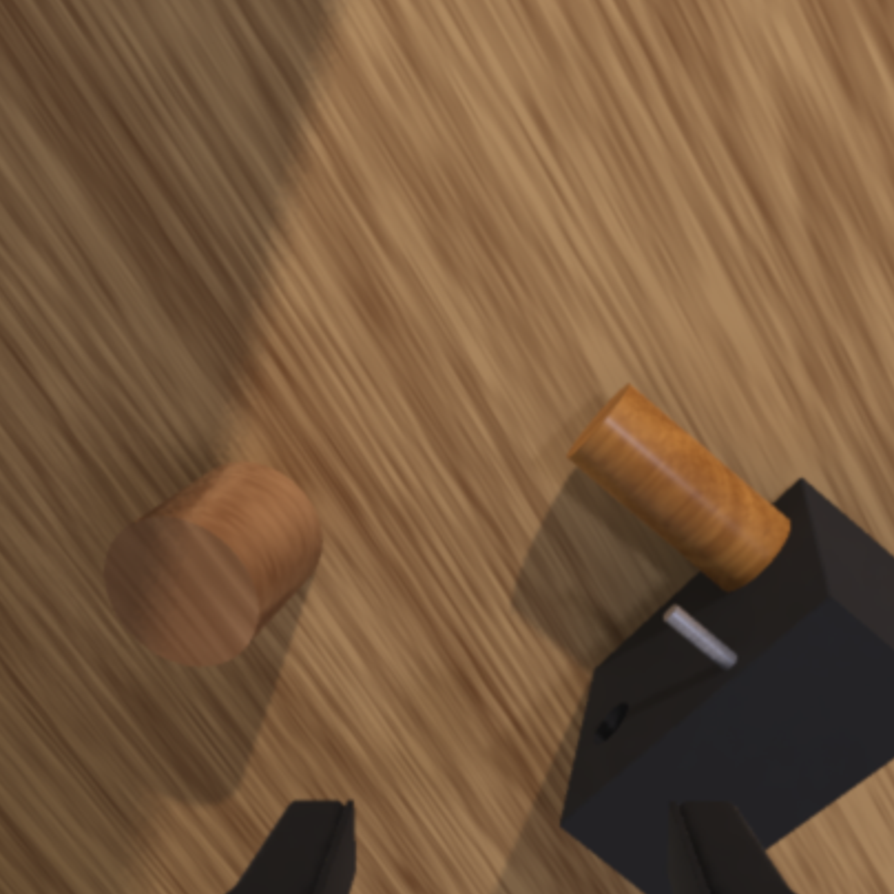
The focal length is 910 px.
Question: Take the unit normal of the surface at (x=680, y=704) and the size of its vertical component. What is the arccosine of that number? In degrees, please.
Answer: 89°

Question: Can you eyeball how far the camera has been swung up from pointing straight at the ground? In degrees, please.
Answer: 24°

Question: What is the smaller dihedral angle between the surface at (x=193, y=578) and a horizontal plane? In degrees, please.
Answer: 0°

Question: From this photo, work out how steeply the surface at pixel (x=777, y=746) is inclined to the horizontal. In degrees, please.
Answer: 0°

